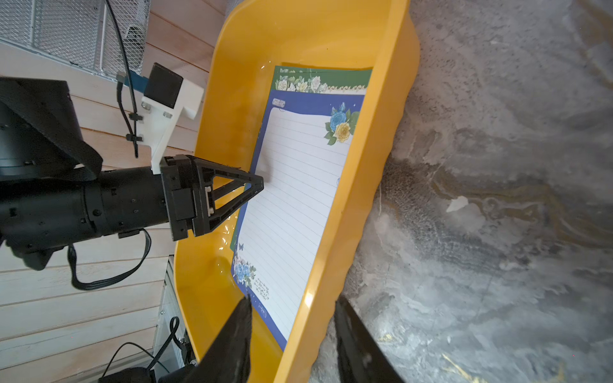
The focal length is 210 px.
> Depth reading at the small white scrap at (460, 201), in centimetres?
13.4 cm.
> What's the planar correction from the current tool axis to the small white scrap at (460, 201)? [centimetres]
10.3 cm right and 2.1 cm up.
